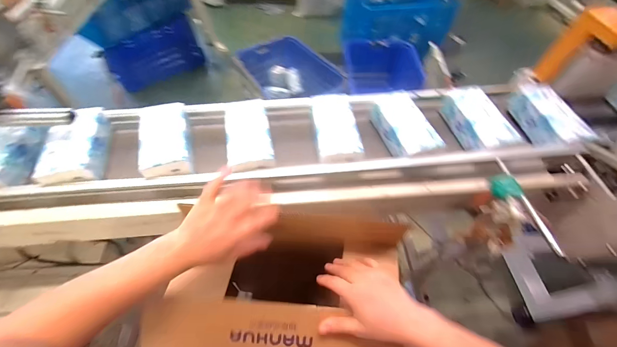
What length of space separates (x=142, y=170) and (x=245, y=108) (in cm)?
23.8

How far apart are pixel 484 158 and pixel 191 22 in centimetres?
199.5

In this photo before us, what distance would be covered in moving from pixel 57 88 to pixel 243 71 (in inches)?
34.11

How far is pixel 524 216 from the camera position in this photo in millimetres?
504

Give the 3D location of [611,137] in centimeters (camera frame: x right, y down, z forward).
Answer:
(66.5, -8.0, 60.6)

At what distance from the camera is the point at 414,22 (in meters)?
1.904

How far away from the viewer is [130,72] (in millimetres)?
1806

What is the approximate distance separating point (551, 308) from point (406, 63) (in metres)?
1.510

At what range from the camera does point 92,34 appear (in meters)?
1.487

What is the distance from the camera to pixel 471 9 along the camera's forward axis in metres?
2.122

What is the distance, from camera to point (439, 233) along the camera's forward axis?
91.5cm

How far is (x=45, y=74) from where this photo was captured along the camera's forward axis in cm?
103.2

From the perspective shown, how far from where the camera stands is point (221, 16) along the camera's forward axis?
7.388ft

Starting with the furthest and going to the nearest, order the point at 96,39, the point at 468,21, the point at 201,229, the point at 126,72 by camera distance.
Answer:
the point at 468,21
the point at 126,72
the point at 96,39
the point at 201,229

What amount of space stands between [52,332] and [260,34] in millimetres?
2541

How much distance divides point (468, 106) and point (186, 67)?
203.1cm

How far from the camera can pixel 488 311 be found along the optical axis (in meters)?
1.212

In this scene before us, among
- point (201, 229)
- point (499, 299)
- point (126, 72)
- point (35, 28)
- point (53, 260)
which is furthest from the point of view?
point (126, 72)

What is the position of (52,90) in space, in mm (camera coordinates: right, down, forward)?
(-994, -321, 1071)

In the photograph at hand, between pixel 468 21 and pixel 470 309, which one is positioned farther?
pixel 468 21

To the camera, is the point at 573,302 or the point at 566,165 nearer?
the point at 566,165

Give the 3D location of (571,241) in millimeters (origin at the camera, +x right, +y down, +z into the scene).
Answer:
(637, 165, 669)

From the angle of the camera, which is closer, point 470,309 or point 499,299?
point 470,309
